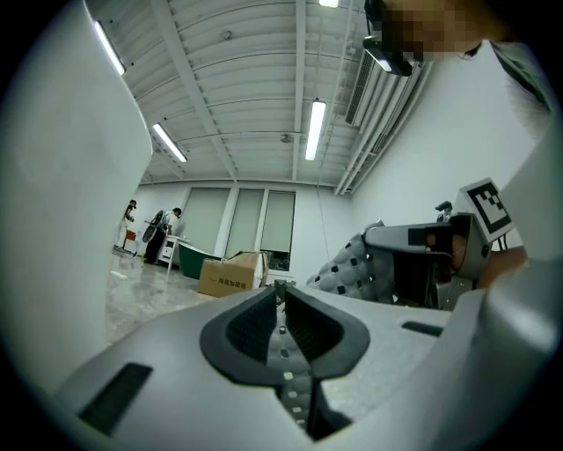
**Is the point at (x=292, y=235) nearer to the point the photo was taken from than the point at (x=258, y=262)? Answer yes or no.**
No

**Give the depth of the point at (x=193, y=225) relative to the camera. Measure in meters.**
3.62

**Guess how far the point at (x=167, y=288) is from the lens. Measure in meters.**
1.22

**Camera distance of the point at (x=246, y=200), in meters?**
3.85

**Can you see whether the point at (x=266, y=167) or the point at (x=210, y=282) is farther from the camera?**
point at (x=266, y=167)

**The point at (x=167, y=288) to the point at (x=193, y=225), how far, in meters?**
2.82

